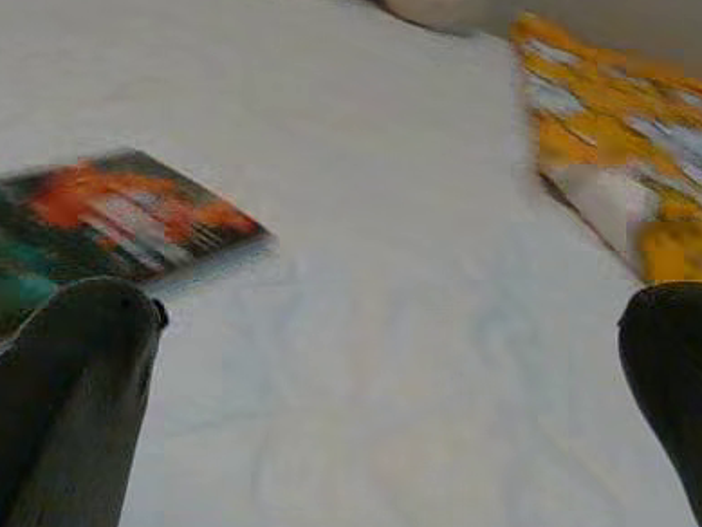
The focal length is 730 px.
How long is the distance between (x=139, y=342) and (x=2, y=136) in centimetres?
47.5

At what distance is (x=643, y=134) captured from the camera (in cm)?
91.7

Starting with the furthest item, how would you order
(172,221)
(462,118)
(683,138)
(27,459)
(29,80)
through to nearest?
(683,138) → (462,118) → (29,80) → (172,221) → (27,459)

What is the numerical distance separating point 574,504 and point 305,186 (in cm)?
30.7

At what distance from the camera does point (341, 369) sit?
1.311 ft

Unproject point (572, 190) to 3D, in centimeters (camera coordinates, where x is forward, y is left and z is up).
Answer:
(67.4, -20.1, 6.6)

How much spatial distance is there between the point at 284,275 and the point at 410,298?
83mm

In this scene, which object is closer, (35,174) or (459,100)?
(35,174)

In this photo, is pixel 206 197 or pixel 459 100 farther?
pixel 459 100

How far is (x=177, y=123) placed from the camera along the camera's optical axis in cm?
60.4

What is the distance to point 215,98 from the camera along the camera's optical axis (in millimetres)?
674

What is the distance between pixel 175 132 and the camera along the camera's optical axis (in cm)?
58.9

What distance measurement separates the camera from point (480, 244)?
1.861 feet

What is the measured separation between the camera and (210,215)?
465 mm

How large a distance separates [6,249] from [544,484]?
11.90 inches

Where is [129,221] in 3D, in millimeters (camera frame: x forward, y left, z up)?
(440, 133, 25)

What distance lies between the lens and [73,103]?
584 mm

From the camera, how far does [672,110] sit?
1.064m

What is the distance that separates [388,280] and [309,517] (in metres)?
0.199

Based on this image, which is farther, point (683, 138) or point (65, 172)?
point (683, 138)

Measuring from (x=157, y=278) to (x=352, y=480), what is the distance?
0.152m

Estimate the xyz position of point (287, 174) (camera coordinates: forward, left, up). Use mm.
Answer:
(581, 50, 70)

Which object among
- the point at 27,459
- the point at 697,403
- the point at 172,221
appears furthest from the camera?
the point at 172,221
